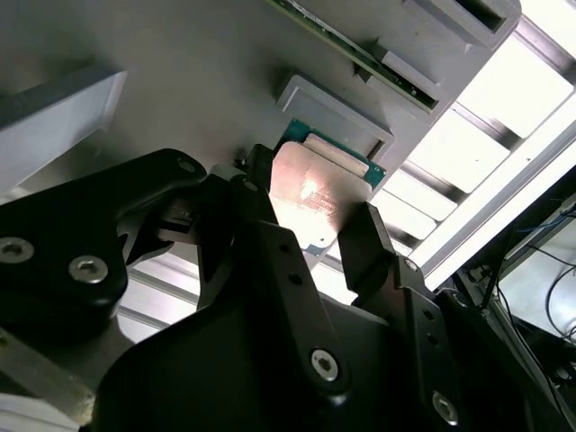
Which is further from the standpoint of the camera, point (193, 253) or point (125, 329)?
point (125, 329)

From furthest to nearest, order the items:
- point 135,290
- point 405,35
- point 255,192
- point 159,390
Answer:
point 135,290
point 405,35
point 255,192
point 159,390

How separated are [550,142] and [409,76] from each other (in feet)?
0.346

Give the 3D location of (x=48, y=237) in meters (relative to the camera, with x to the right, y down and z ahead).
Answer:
(-0.045, 0.004, 0.066)

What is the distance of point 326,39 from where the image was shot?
13.5 cm

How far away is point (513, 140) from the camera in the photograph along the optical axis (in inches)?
7.51

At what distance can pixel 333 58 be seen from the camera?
162 millimetres

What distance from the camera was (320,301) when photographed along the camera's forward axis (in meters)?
0.077

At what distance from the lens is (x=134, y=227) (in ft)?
0.303

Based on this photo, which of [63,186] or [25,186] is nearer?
[63,186]

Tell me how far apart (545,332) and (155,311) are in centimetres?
173.4

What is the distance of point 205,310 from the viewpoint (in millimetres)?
74

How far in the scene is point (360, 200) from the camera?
0.481 feet

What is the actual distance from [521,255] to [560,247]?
116mm

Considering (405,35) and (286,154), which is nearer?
(286,154)

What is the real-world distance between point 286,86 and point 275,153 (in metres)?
0.040

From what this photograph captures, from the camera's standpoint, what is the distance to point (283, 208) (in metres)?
0.147

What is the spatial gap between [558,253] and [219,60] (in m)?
1.330

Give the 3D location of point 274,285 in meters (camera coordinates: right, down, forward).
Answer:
(-0.002, 0.015, 0.074)

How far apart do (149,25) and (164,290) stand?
17.1 cm

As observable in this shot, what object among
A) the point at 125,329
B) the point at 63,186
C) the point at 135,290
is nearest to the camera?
the point at 63,186

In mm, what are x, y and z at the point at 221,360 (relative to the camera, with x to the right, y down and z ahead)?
(-12, 26, 64)

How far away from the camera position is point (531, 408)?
0.258 feet
